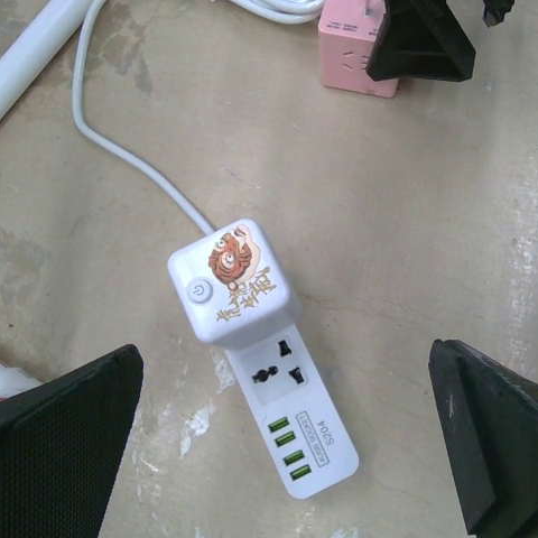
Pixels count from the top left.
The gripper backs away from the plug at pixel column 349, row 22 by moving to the left.
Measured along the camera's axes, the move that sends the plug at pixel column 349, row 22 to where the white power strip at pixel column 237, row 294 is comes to 6.3 centimeters to the left, 17.8 centimeters down and 6.3 centimeters back.
